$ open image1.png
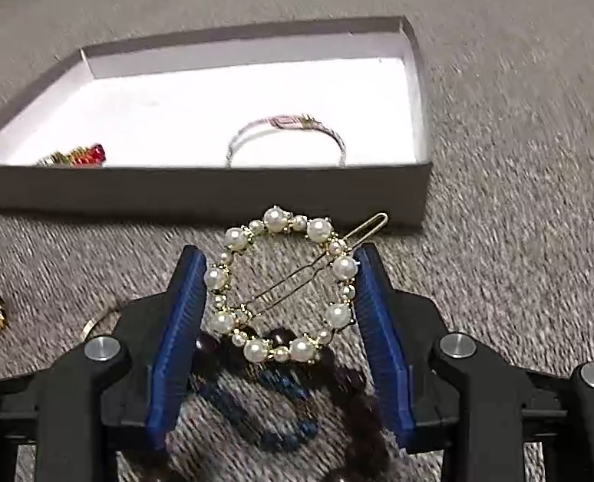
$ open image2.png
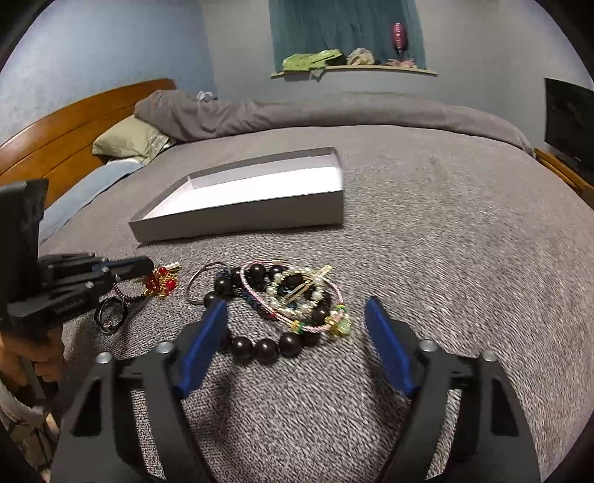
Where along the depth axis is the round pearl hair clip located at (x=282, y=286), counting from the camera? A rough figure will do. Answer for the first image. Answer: The camera is 203 mm from the round pearl hair clip located at (x=282, y=286).
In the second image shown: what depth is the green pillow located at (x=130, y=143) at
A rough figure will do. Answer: Maybe 865 mm.
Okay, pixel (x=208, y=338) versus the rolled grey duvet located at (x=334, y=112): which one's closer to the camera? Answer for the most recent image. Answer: Pixel (x=208, y=338), it seems.
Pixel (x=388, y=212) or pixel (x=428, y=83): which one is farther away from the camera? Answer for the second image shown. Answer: Looks like pixel (x=428, y=83).
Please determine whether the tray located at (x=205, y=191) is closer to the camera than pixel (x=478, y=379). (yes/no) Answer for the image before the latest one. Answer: no
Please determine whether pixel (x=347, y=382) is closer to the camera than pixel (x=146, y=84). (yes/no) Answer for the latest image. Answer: yes
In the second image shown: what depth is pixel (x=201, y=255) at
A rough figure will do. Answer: 224 mm.
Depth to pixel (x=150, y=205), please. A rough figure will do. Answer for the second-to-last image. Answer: That's 229 mm.
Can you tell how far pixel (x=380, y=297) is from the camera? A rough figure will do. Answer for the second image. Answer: Its depth is about 151 mm.
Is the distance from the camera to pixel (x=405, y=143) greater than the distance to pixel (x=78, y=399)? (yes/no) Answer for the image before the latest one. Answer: yes
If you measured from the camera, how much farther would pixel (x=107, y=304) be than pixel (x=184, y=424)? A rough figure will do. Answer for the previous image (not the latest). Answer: Just about 45 mm.
